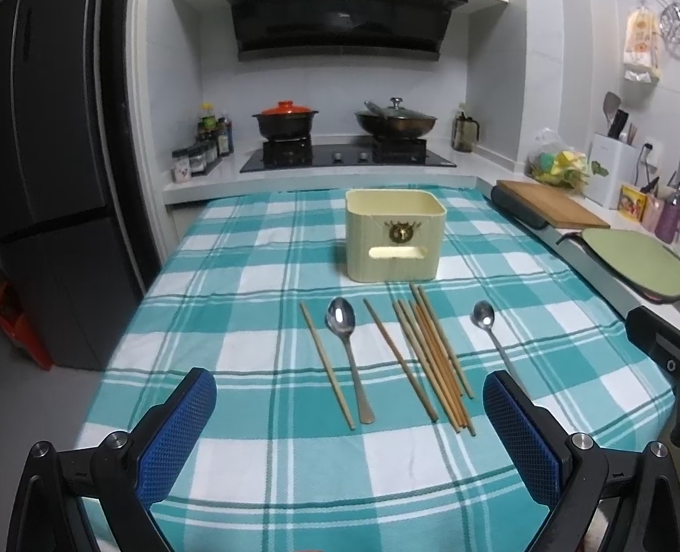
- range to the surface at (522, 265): 22.6 in
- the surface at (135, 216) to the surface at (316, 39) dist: 38.1 in
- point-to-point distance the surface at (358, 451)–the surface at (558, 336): 13.7 in
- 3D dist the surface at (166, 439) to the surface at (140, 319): 18.6 in
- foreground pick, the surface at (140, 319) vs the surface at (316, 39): The surface at (140, 319)
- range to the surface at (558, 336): 15.8 in
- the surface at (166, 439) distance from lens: 2.7 in
